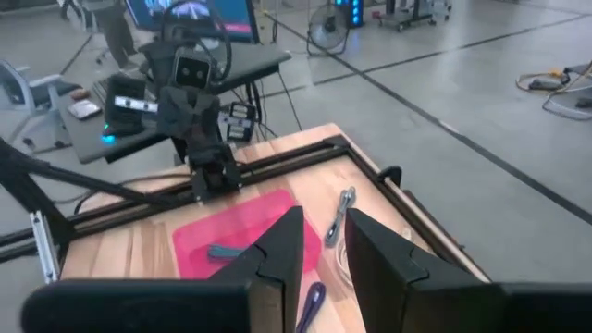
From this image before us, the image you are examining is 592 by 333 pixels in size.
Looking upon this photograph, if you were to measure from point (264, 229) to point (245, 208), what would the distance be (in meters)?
0.07

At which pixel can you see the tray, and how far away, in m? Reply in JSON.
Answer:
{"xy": [241, 230], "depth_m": 0.680}

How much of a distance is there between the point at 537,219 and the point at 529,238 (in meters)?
0.18

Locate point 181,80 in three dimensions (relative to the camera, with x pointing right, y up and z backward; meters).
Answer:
(-0.160, 0.123, -0.419)

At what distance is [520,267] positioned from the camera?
1479 mm

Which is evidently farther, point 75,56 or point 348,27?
point 348,27

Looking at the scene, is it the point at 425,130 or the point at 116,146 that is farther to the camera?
the point at 425,130

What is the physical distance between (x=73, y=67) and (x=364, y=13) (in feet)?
14.91

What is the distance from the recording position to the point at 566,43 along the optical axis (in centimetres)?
366.6

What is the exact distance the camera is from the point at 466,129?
2497 millimetres

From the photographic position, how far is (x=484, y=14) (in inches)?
196.51

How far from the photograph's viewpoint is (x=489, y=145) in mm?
2295

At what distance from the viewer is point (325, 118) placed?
2.89m

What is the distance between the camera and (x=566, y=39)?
3.77 metres

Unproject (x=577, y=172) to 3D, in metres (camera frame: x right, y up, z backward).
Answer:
(1.861, -0.032, -1.972)

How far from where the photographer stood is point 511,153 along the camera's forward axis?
219.9 cm

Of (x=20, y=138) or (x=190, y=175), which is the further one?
(x=20, y=138)

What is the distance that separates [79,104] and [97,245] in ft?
2.36
